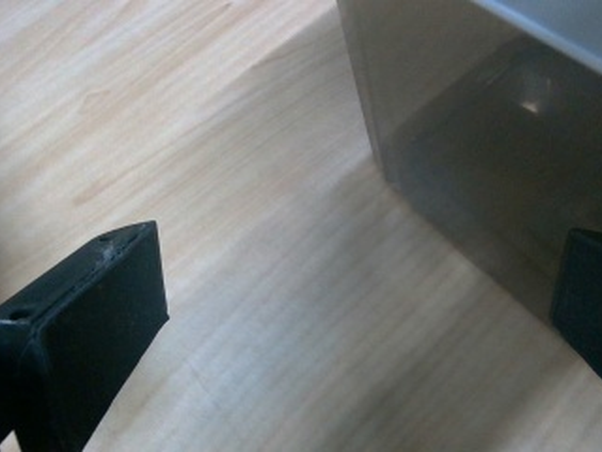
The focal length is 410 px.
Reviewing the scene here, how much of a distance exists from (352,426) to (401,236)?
75mm

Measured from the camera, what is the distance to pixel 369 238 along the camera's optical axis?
0.170 meters

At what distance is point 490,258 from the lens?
14.7 centimetres

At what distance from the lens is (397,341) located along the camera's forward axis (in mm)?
151

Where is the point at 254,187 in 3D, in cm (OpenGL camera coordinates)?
(-2.1, 1.8, -19.3)

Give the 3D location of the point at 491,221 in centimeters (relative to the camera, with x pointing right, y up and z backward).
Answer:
(5.8, 0.1, -12.2)

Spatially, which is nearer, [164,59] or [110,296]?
[110,296]

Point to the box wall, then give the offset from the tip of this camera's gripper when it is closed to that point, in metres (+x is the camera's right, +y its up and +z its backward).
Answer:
(531, 123), offset (0.032, 0.028, 0.032)

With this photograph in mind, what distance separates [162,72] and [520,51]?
0.216 meters

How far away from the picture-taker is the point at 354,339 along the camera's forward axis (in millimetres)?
154

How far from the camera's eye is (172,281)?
18.1 centimetres

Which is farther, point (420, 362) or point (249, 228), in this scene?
point (249, 228)

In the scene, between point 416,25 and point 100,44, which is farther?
point 100,44

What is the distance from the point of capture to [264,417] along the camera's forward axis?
149 millimetres

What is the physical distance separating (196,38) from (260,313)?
176 millimetres

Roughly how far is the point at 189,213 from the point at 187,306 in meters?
0.044

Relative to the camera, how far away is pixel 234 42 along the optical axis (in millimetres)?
241

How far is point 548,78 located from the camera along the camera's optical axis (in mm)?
71
